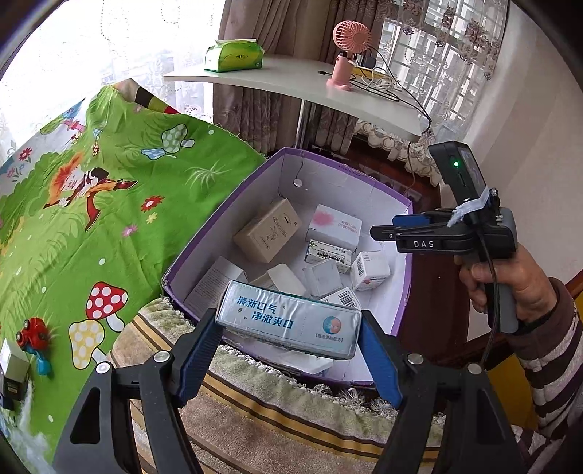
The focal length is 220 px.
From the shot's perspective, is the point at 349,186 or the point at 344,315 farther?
the point at 349,186

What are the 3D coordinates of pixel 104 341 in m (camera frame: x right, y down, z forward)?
(-0.190, 0.093, 0.162)

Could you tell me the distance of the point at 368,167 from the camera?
1.50 m

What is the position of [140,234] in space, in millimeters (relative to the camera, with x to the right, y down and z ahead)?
(-184, -23, 237)

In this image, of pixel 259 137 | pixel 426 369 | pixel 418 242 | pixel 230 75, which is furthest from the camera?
pixel 259 137

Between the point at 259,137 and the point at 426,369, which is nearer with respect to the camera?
the point at 426,369

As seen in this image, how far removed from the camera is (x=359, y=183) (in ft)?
1.19

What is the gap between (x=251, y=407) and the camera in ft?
0.36

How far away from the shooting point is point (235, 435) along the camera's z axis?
0.302 feet

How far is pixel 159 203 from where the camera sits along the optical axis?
0.877 feet

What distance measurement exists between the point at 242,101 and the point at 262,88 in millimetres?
599

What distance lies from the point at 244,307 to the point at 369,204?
1.123 feet

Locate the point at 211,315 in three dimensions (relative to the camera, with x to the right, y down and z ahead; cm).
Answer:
(-3.8, 3.1, 10.4)

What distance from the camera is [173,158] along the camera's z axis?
299 mm

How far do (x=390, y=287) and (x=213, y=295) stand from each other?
241 millimetres

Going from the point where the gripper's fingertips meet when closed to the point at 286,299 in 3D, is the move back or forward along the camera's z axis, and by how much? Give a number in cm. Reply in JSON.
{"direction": "back", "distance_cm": 2.5}

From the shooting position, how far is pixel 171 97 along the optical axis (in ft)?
1.79

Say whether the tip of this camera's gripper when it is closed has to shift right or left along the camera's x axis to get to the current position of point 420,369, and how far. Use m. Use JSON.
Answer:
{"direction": "right", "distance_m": 0.049}

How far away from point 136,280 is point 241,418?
0.612 ft

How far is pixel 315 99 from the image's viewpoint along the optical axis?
351 millimetres

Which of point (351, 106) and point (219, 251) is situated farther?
point (351, 106)

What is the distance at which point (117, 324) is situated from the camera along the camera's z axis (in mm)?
176

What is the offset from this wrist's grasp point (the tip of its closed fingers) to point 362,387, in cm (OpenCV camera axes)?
(6.7, 8.5, 3.6)

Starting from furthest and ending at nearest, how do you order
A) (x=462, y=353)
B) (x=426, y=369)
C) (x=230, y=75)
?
(x=462, y=353) > (x=230, y=75) > (x=426, y=369)

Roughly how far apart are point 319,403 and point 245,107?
1.11 m

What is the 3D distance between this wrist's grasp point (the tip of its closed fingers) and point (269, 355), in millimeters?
160

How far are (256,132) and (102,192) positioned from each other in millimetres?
950
